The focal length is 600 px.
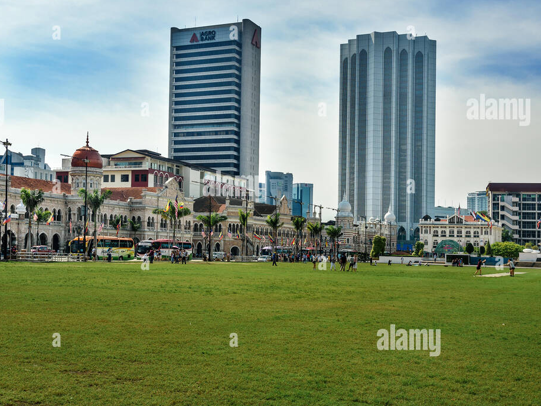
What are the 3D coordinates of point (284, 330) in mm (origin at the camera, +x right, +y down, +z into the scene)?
(373, 3340, 15691)

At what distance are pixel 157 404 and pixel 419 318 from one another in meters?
12.2

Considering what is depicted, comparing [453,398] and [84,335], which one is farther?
[84,335]

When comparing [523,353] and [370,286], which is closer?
[523,353]

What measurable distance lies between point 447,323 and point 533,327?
7.65 ft

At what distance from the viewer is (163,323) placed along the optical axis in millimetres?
16167

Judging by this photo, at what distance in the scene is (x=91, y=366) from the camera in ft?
34.8

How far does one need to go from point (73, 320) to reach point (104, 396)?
814cm

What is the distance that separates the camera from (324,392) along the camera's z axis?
9.43m

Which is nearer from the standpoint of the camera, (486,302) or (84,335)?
(84,335)

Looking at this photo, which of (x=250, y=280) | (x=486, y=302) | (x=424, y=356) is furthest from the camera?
(x=250, y=280)

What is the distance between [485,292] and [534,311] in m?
9.17

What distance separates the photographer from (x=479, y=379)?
10688mm

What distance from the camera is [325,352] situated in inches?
500

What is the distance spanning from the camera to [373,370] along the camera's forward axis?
440 inches

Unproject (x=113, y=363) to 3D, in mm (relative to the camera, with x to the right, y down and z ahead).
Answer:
(-2899, 2962, 10859)

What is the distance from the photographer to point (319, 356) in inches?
482

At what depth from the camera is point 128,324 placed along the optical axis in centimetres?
1572

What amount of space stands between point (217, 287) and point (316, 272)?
72.8 ft

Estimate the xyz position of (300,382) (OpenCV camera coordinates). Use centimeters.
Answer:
(50, 298, 994)

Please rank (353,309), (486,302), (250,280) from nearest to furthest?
(353,309)
(486,302)
(250,280)

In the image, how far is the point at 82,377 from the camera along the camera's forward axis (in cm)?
979

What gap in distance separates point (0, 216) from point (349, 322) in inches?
2459
